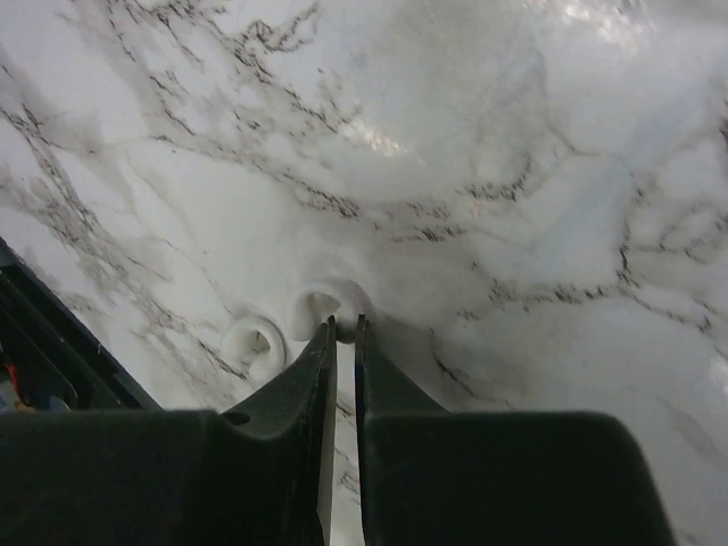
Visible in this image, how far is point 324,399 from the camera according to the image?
8.5 cm

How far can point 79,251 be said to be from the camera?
0.240m

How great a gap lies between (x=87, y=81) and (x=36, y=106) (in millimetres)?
48

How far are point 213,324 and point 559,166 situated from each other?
15.5cm

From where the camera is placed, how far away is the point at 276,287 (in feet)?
0.566

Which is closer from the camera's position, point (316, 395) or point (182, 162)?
point (316, 395)

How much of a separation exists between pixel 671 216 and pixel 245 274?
14.3cm

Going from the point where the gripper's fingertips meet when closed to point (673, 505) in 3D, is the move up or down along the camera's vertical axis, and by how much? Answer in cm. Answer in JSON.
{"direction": "down", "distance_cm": 4.4}

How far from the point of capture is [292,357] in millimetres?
180

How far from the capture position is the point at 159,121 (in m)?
0.177

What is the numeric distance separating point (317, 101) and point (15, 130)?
197 mm

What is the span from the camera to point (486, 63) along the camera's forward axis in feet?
0.367

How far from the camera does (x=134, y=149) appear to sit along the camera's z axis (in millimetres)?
190

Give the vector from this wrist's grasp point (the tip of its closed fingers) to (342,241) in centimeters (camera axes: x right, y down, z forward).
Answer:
(-0.2, -3.1, 0.2)

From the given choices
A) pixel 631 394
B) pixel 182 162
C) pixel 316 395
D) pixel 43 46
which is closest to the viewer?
pixel 316 395

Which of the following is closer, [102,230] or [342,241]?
[342,241]

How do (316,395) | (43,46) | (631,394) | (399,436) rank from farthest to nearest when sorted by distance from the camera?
1. (43,46)
2. (631,394)
3. (316,395)
4. (399,436)

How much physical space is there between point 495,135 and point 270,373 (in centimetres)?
12.4

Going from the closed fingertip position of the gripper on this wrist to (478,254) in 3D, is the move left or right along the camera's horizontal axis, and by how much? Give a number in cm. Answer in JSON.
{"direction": "right", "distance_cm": 3.8}

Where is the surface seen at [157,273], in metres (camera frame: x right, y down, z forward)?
(-0.099, -0.001, 0.209)

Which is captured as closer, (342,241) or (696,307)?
(696,307)

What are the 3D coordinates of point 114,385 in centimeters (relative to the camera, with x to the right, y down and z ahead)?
(-16.0, 6.9, 28.0)

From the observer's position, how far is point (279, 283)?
6.76 inches

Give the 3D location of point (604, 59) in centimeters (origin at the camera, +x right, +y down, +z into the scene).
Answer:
(5.3, -4.9, 9.9)

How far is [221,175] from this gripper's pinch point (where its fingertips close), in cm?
7.8

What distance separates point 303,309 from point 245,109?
0.243 ft

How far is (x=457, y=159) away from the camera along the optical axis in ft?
0.403
